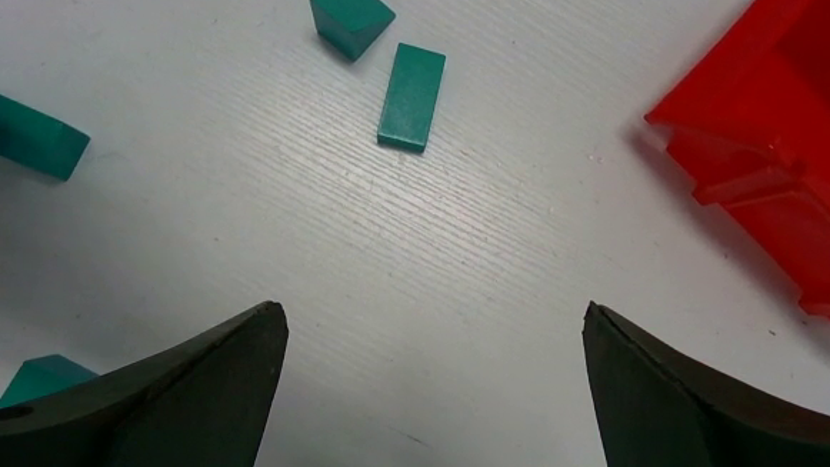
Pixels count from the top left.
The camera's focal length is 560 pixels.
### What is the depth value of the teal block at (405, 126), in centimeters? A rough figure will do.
28

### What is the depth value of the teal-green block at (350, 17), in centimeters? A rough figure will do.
26

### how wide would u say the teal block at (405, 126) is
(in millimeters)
24

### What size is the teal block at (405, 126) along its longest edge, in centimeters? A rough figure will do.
5

